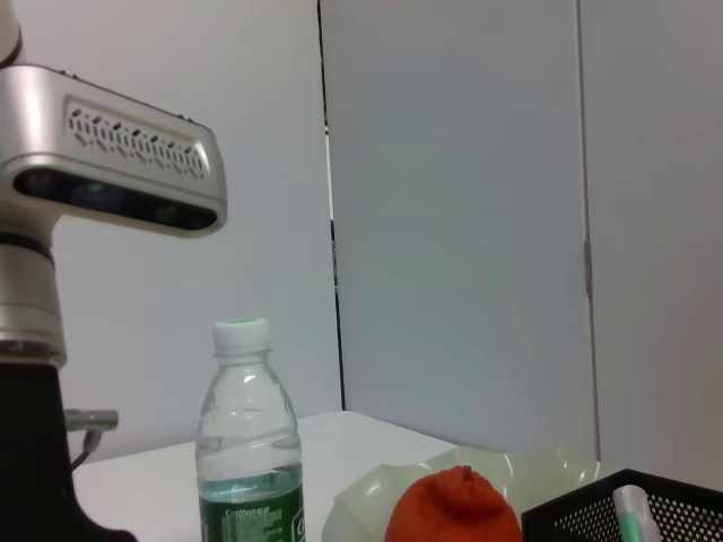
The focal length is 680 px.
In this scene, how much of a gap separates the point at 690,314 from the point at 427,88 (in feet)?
1.180

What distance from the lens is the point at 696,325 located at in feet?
1.664

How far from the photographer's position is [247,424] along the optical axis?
0.380 meters

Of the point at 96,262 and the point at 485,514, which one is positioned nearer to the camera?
the point at 485,514

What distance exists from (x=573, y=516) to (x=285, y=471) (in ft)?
0.542

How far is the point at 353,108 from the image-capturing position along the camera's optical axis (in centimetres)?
84.3

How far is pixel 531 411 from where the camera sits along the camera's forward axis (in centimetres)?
64.2

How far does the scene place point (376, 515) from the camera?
45.8 centimetres

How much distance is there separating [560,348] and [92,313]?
498mm

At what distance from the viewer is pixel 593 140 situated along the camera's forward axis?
1.852ft

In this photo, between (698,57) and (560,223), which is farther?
(560,223)

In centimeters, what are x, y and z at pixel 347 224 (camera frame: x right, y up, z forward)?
(-2.8, 6.2, 87.2)

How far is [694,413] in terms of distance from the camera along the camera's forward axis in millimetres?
514

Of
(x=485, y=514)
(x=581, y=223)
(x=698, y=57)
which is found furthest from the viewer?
(x=581, y=223)

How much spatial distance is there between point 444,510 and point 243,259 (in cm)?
49.8

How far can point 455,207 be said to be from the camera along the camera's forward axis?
0.705 m

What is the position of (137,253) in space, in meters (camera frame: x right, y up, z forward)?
(-0.263, 0.021, 0.780)

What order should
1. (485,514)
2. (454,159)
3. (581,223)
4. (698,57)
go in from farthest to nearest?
(454,159)
(581,223)
(698,57)
(485,514)

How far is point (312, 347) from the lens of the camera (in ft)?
2.919

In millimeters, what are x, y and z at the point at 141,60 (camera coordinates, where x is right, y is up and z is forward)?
(-256, 239, 778)

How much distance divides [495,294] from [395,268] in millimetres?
159

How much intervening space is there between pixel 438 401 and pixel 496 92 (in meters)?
0.331

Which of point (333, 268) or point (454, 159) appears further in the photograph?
point (333, 268)
